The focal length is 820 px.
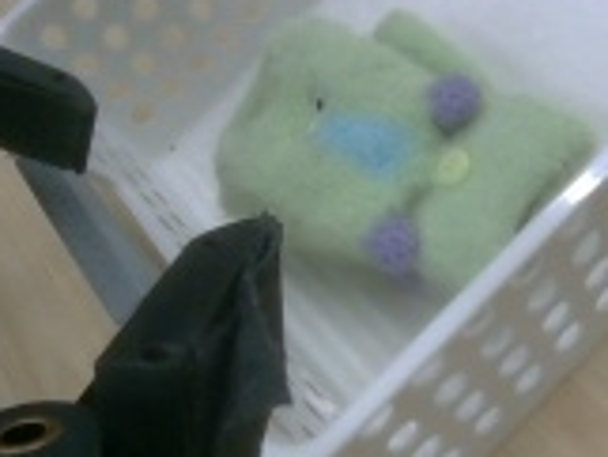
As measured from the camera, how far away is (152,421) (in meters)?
0.070

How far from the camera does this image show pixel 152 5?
0.313 metres

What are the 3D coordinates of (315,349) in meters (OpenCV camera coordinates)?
(0.004, 0.039, 0.268)

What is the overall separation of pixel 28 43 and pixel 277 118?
0.331 feet

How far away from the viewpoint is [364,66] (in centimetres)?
24.3

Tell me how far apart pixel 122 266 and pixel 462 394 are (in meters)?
0.088

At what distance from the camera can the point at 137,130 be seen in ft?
1.105

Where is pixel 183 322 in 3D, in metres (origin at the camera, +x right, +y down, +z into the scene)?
(-0.010, 0.008, 0.076)

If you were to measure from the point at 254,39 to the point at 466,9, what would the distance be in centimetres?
9.0

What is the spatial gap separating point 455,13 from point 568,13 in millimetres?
45

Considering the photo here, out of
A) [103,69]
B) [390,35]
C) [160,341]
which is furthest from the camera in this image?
[103,69]

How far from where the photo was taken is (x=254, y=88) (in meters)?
0.275

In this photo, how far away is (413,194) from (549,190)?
1.53 inches

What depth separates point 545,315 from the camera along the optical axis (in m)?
0.187

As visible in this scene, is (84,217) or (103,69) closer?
(84,217)

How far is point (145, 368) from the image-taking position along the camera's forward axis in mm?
69

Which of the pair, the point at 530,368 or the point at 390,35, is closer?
the point at 530,368

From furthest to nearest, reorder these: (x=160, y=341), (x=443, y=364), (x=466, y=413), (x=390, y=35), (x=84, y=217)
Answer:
(x=390, y=35)
(x=84, y=217)
(x=466, y=413)
(x=443, y=364)
(x=160, y=341)

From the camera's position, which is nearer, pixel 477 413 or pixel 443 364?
pixel 443 364

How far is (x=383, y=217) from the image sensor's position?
0.231 metres

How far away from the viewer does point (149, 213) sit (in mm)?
273

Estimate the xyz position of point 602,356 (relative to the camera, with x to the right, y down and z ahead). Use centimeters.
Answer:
(8.3, 3.6, 22.1)

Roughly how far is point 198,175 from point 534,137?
0.506 ft
